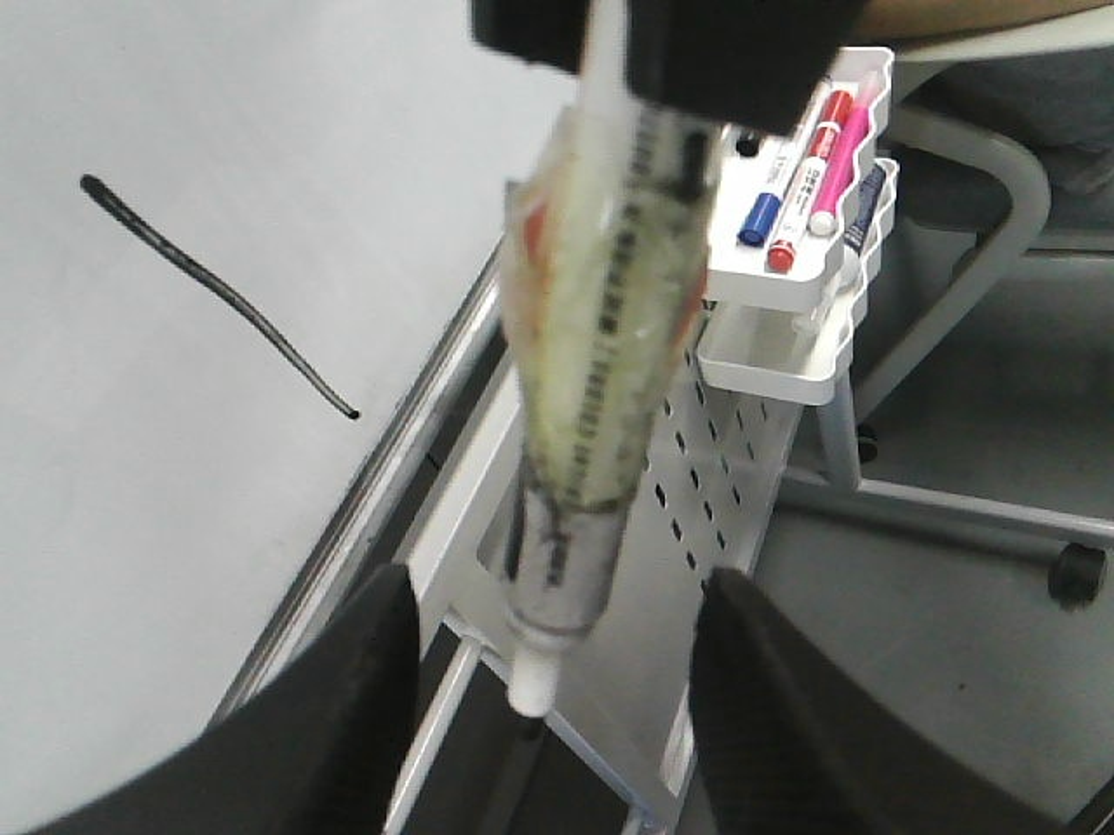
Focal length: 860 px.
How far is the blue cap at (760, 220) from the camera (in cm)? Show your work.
Actual size: about 3.3 cm
Opposite edges: (749, 244), (773, 195)
Size in pixels = sqrt((773 - 749)^2 + (244 - 195)^2) = 55 px
Distance = focal length * actual size / size in pixels = 860 * 3.3 / 55 = 51.6 cm
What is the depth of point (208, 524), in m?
0.224
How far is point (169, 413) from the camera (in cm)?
21.0
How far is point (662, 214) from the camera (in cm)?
8.2
